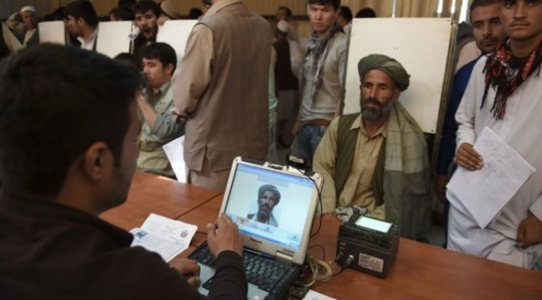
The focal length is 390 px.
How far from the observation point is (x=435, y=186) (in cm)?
218

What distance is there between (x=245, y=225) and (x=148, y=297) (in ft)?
1.99

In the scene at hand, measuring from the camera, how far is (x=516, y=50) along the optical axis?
1.50 meters

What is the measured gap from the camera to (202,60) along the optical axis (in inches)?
69.8

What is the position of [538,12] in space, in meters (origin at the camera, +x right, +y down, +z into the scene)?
(0.96, -0.49, 1.39)

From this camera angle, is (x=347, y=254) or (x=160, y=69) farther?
(x=160, y=69)

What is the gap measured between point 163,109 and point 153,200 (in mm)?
913

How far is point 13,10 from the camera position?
7.36 m

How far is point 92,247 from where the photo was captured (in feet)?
1.95

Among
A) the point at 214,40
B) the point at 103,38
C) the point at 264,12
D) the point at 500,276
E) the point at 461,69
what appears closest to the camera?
the point at 500,276

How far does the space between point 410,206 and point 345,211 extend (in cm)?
36

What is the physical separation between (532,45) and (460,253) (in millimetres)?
832

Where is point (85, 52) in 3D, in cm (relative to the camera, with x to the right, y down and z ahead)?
(-31, -16, 65)

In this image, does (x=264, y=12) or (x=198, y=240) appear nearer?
(x=198, y=240)

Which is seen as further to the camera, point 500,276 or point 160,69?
point 160,69

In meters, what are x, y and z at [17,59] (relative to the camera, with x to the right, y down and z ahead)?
(-0.40, -0.14, 0.61)

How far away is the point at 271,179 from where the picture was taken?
117 centimetres

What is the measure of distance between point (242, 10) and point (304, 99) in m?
0.96

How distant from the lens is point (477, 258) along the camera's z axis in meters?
1.24

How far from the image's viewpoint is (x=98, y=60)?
0.64 m

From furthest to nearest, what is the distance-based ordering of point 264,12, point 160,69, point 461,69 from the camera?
1. point 264,12
2. point 160,69
3. point 461,69

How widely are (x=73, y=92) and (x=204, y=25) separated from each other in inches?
49.7

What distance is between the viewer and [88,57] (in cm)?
64
